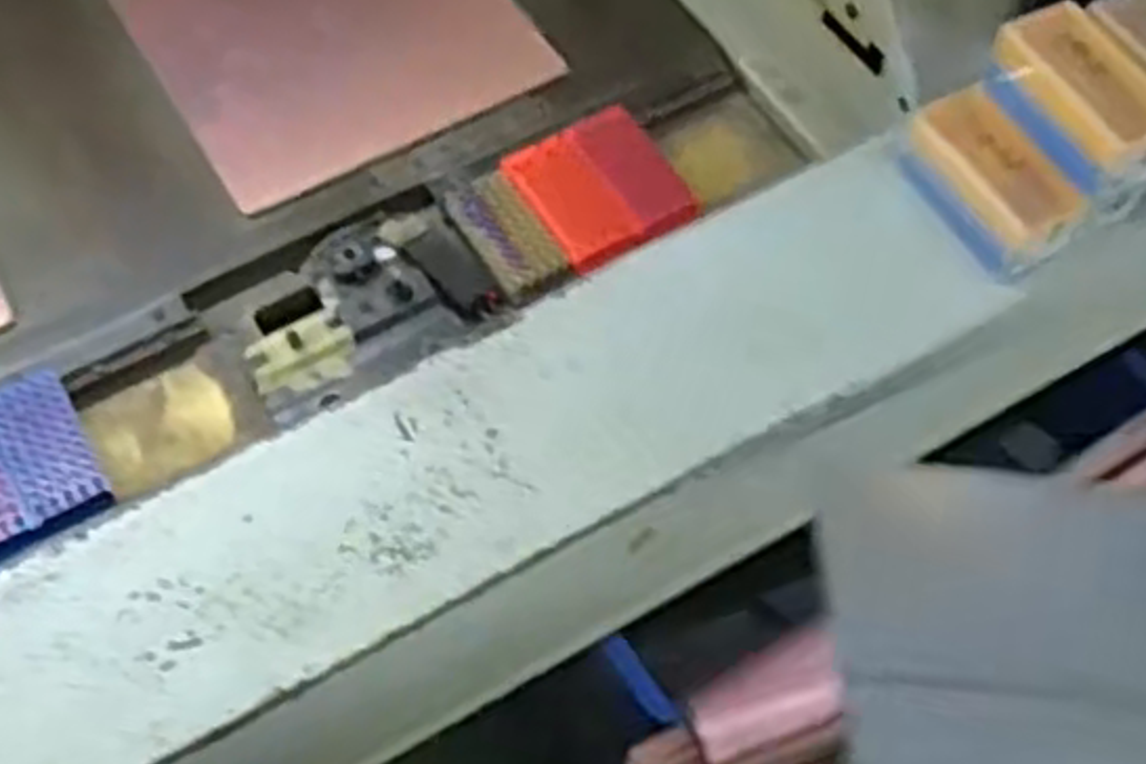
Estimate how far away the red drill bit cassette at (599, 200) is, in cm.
100.7
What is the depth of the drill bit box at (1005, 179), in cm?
91.5
